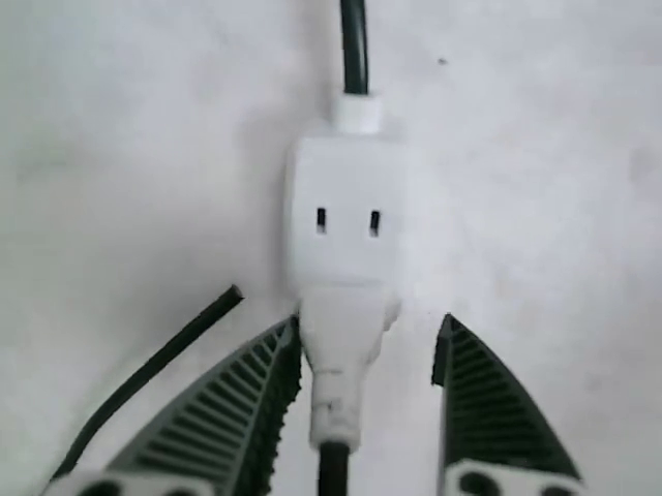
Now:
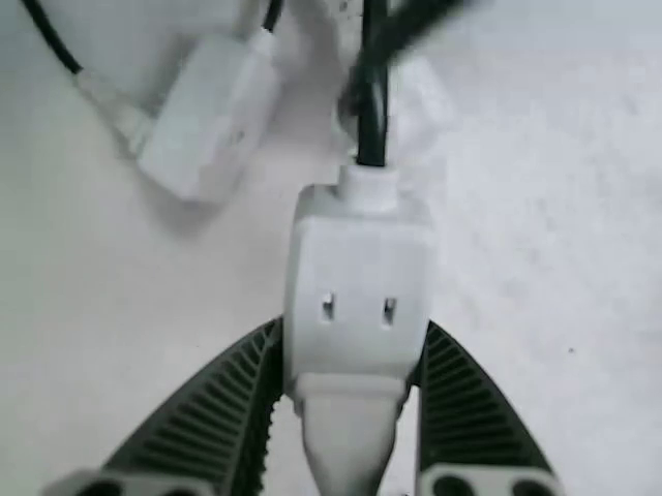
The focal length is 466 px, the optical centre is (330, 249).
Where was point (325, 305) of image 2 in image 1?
moved
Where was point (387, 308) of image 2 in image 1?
moved
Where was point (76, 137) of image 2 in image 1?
out of view
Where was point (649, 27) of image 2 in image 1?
out of view
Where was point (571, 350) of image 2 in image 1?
[447, 53]
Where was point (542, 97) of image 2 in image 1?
out of view
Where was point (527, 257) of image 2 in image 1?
out of view
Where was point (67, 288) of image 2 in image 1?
out of view
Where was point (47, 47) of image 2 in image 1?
out of view
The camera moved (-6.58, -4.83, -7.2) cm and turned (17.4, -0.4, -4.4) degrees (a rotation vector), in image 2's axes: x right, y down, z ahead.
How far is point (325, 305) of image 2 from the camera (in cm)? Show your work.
In image 1: it moved, so can't triangulate
Depth by eye ≈ 10.6 cm
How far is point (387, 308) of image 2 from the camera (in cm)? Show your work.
In image 1: it moved, so can't triangulate
Depth by eye ≈ 10.5 cm
